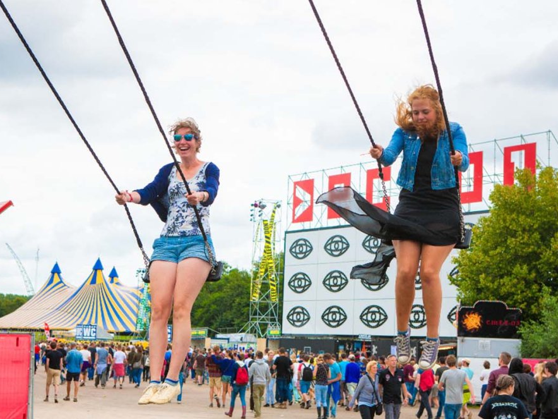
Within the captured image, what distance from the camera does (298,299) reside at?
69.0 metres

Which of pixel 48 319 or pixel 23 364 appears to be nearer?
pixel 23 364

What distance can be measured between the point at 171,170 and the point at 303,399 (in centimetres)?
2416

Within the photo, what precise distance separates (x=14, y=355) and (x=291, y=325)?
174ft

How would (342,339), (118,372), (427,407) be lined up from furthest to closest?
(342,339)
(118,372)
(427,407)

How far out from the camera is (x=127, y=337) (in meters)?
71.4

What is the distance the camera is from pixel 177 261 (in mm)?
5956

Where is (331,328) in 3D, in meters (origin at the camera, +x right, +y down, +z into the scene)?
(4.31, 9.76, 65.82)

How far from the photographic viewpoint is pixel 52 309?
6955cm

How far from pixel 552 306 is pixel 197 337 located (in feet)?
118

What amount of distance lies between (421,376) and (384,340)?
25.2 meters

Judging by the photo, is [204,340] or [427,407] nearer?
[427,407]

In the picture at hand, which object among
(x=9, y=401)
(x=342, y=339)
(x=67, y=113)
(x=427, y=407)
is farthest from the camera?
(x=342, y=339)

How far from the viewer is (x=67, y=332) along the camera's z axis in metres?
66.4

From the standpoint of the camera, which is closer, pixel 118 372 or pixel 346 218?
pixel 346 218

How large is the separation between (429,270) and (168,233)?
1970mm

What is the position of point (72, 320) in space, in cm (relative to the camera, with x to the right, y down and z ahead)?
(-1639, 883, 6392)

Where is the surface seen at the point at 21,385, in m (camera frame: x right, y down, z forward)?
(-5.64, 3.85, 17.59)

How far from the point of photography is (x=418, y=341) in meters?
48.8

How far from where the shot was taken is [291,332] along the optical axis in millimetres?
69688

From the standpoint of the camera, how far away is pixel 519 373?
1479cm

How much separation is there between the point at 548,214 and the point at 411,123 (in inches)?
1448

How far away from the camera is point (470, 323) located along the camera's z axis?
3241cm
